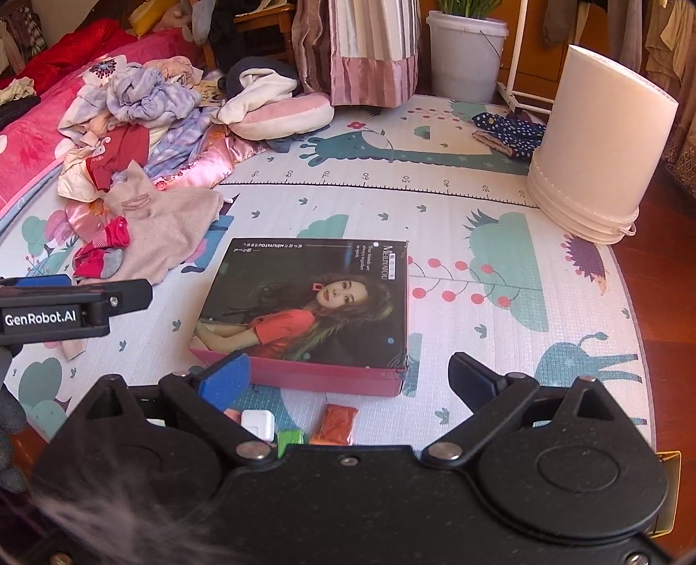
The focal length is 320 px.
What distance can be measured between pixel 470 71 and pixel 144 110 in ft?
3.698

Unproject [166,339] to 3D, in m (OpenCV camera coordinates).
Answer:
(-0.336, 0.106, 0.519)

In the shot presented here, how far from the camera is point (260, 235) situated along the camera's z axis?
0.666m

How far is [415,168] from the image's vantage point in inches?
30.94

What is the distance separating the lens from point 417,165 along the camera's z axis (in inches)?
31.19

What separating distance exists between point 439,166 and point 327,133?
374 millimetres

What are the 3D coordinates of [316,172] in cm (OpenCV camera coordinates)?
(-8.8, -28.3, 80.0)

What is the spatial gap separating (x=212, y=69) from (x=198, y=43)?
0.475ft

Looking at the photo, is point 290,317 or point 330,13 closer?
point 290,317

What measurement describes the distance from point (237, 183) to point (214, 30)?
0.642 meters

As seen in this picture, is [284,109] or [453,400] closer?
[453,400]

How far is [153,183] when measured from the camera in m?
0.696

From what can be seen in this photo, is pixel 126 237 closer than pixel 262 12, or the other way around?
pixel 126 237

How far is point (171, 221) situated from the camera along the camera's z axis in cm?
63.9

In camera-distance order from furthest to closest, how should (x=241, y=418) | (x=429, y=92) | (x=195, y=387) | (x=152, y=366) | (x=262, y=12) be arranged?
1. (x=429, y=92)
2. (x=262, y=12)
3. (x=152, y=366)
4. (x=241, y=418)
5. (x=195, y=387)

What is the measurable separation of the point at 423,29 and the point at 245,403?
1.401 metres

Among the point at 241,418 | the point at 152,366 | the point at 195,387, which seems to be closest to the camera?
the point at 195,387

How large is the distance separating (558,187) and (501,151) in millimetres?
293

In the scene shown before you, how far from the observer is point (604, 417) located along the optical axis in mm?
61

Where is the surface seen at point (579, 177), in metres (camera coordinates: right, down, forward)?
(0.494, -0.225, 0.542)

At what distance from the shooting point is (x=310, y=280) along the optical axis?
1.440 feet

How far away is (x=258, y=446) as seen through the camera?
57 mm

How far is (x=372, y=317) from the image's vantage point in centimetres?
39.8
